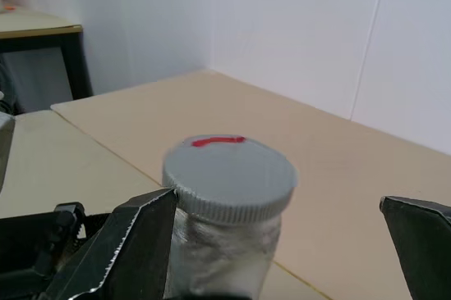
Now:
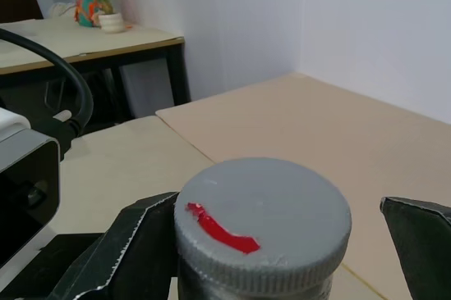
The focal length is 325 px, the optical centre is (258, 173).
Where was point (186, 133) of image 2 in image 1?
[90, 129]
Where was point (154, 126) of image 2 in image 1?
[49, 122]
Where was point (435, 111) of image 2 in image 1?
[335, 108]
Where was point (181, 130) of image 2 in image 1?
[85, 126]
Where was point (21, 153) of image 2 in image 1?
out of view
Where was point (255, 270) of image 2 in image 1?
moved
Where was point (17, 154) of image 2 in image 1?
out of view
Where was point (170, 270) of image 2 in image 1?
on the gripper
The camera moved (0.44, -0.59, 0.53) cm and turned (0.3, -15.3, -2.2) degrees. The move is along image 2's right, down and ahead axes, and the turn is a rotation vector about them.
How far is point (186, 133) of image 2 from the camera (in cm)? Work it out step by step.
In image 1: (90, 129)
Lens distortion: small
With the camera's turn undone = (90, 129) rotated by (-0.3, 15.3, 2.2) degrees = (190, 130)
Parallax in x = 190 − 186 = 4 px, too small to triangulate
Depth ≈ 56.5 cm
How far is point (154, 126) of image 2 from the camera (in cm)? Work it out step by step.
In image 1: (49, 122)
Lens distortion: small
With the camera's turn undone = (49, 122) rotated by (-0.3, 15.3, 2.2) degrees = (158, 124)
Parallax in x = 158 − 154 = 4 px, too small to triangulate
Depth ≈ 60.2 cm
